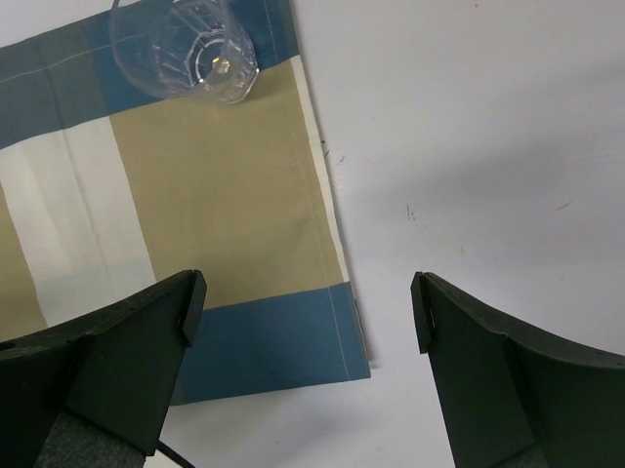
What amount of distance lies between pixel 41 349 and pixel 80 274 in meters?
0.345

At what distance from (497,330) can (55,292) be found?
42.2 centimetres

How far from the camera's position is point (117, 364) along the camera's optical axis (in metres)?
0.093

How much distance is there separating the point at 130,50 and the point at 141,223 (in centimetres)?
15.5

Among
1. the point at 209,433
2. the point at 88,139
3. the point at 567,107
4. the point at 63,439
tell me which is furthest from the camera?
the point at 209,433

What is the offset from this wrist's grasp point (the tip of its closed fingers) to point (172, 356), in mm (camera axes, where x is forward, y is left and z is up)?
(-23, 43, -22)

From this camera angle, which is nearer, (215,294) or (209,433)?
(215,294)

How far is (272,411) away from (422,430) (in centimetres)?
14.2

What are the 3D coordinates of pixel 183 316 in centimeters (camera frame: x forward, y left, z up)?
(13.6, 4.9, -3.0)

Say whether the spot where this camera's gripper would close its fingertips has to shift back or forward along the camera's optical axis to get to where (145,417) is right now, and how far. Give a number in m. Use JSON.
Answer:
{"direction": "back", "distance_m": 0.042}

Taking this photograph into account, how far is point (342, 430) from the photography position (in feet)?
1.193

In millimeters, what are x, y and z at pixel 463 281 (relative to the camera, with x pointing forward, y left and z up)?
(325, -121, -43)

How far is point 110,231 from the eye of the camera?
35.7 centimetres

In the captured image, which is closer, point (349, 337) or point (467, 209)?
point (467, 209)

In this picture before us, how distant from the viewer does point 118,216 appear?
0.354 meters

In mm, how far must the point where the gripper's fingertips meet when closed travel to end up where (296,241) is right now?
190

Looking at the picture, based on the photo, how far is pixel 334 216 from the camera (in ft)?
1.084

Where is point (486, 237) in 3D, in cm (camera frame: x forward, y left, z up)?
(31.8, -13.8, -0.5)

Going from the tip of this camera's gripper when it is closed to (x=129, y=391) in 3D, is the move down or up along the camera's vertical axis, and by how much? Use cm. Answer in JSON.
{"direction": "down", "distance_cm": 2.3}

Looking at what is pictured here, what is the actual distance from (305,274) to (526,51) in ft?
0.829

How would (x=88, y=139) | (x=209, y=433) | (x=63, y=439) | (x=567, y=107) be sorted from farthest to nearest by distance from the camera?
(x=209, y=433)
(x=88, y=139)
(x=567, y=107)
(x=63, y=439)

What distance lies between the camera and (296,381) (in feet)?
1.158

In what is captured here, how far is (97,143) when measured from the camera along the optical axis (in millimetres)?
351

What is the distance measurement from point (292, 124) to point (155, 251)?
17.3 cm

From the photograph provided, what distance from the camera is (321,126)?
1.064 ft

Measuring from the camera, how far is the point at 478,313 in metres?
0.099

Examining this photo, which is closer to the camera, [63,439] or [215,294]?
[63,439]
